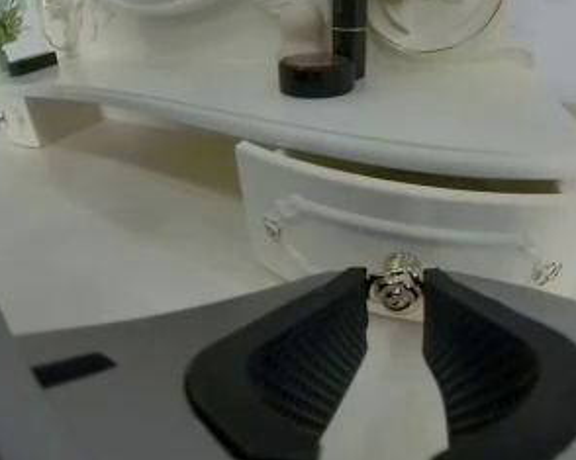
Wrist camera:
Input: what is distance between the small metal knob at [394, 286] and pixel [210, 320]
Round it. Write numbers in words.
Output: seven centimetres
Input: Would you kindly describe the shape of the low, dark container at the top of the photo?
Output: Short and round, like a disc
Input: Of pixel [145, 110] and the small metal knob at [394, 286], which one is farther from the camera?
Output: pixel [145, 110]
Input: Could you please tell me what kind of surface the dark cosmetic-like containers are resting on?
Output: They are resting on a smooth white shelf with a curved front edge.
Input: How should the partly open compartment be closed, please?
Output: Push its front gently and evenly inward
